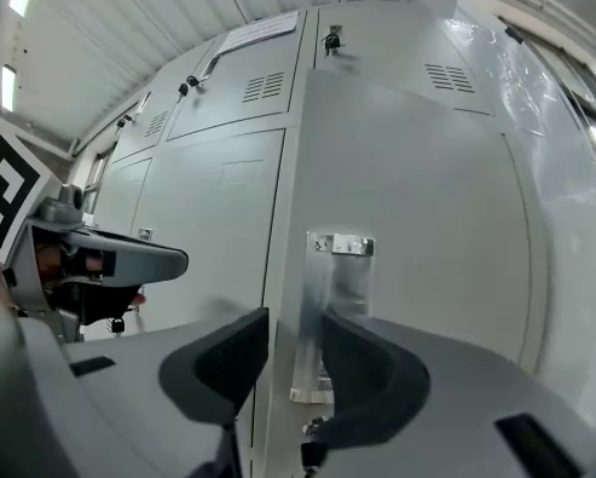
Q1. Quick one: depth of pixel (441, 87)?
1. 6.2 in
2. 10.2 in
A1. 1. 6.2 in

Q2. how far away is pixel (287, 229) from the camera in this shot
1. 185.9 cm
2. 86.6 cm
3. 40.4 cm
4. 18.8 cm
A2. 4. 18.8 cm

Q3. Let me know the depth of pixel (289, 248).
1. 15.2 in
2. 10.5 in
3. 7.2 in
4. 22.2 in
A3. 3. 7.2 in

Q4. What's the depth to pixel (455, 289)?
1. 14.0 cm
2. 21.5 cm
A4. 1. 14.0 cm

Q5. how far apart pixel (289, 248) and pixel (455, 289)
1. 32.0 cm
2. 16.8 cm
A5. 2. 16.8 cm

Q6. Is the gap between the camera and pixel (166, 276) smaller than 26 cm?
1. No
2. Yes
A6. 2. Yes

